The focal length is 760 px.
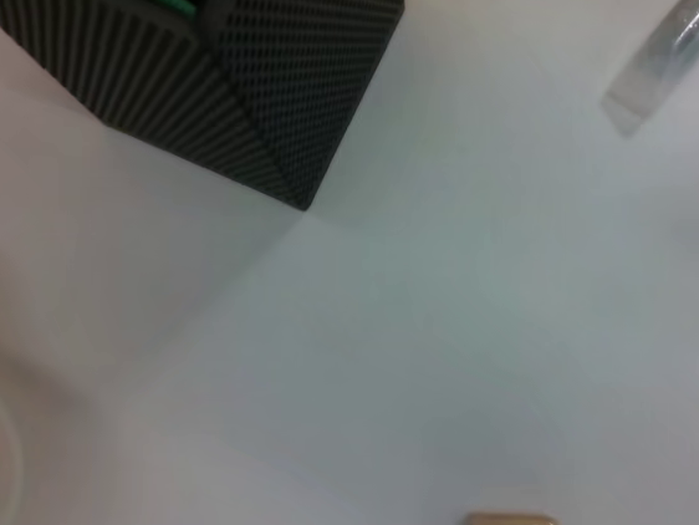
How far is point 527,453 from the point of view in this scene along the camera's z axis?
0.202 m

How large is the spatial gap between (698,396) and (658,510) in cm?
3.2

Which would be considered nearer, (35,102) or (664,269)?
(664,269)

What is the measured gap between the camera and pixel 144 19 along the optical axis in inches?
4.93

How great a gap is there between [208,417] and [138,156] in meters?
0.081

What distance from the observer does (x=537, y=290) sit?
0.689 ft

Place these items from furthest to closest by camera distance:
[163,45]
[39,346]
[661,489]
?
[39,346], [661,489], [163,45]

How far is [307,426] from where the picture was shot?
0.209 m

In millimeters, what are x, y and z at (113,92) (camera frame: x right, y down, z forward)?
(-57, -41, 186)

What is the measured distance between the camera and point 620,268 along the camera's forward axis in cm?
20.9

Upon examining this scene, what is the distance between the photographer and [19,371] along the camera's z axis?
21.9 cm

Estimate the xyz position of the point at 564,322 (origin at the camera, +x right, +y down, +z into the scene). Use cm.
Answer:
(5.9, 1.7, 20.8)

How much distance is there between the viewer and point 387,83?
227 mm

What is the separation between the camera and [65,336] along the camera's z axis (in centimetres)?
22.0

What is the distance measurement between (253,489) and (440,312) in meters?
0.071

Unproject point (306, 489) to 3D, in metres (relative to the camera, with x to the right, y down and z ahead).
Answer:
(-0.012, 0.061, 0.205)

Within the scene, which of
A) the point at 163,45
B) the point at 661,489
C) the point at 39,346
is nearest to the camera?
the point at 163,45

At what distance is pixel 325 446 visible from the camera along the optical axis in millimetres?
207

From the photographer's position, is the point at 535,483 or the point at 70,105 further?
the point at 70,105

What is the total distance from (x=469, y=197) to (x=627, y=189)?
44 millimetres

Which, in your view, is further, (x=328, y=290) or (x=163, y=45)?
(x=328, y=290)

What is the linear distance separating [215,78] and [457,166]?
0.327 feet

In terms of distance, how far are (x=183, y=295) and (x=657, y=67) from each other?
0.151 metres
